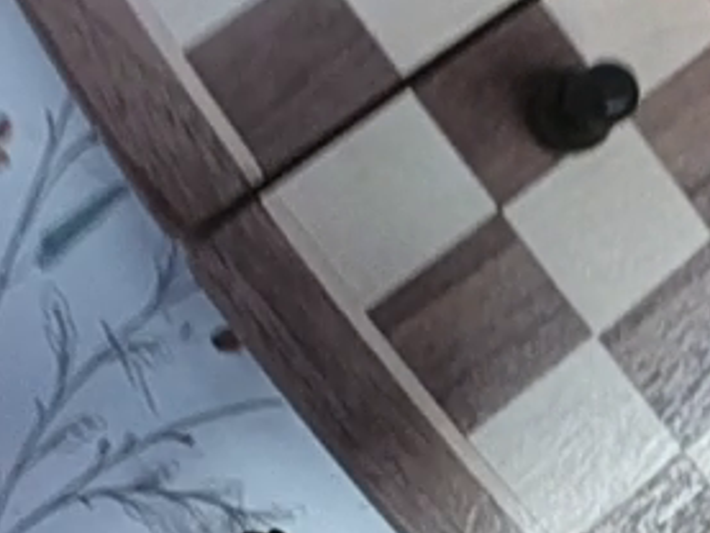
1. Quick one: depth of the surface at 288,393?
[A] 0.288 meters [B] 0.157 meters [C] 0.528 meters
B
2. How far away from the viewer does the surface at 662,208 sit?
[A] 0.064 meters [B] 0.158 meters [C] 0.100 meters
B
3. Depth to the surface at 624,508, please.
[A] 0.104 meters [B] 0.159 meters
B
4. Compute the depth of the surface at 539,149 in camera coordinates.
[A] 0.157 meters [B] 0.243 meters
A
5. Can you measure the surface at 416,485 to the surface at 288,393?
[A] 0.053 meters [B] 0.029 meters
B
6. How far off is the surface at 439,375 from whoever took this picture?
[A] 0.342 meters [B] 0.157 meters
B
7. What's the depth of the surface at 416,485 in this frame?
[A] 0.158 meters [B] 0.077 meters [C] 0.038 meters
A
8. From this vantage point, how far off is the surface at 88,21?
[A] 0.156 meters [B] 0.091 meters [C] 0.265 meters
A
